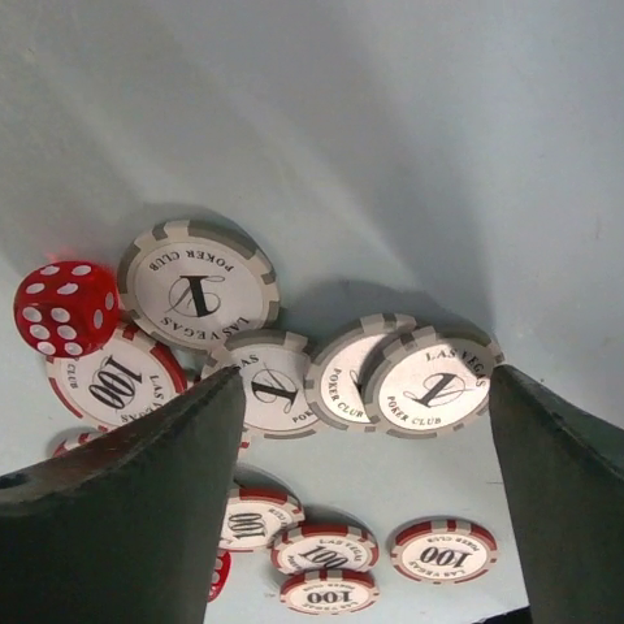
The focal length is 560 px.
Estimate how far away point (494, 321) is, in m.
0.145
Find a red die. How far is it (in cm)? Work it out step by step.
Position in the image: (68, 307)
Edges: (60, 261), (74, 356)
Apparent span = sqrt((74 - 60)^2 + (356 - 261)^2) = 96 px
True span ≈ 2.3 cm
Depth = focal length * true span / apparent span = 560 * 2.3 / 96 = 13.4 cm
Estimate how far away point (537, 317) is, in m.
0.144
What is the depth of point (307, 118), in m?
0.115
